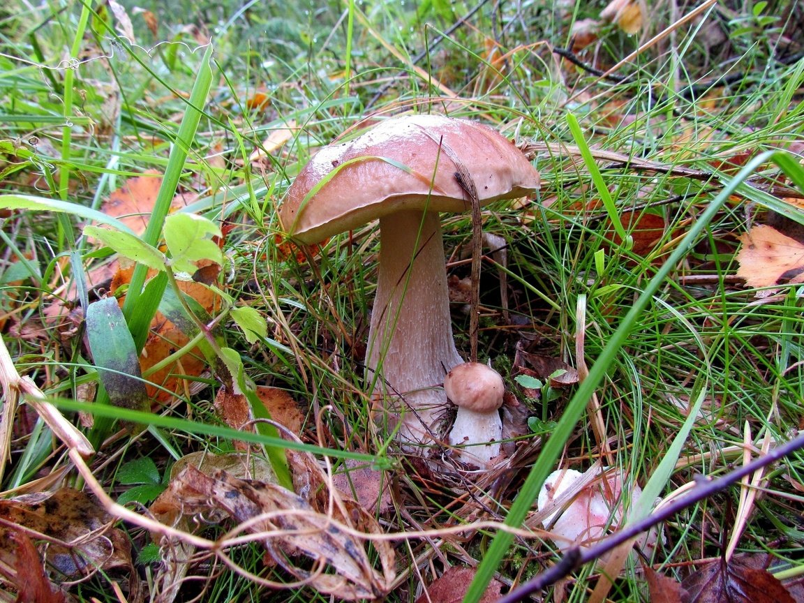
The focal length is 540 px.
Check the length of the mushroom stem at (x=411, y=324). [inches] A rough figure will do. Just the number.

5

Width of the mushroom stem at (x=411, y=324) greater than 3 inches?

Nope.

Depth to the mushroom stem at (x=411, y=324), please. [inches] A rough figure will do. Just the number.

11

